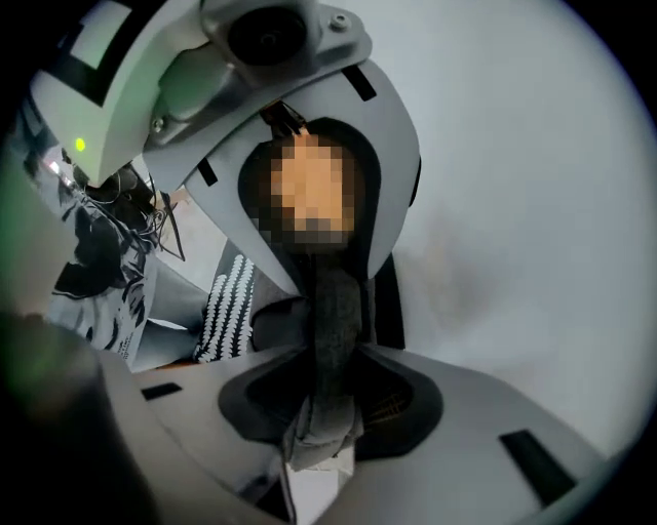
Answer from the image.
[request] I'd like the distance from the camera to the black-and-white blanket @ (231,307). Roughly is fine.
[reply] 526 millimeters
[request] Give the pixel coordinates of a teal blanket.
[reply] not found
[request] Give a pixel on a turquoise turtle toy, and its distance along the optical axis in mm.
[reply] turquoise turtle toy not found
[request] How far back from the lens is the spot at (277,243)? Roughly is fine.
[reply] 90 millimeters
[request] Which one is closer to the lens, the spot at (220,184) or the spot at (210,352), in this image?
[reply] the spot at (220,184)
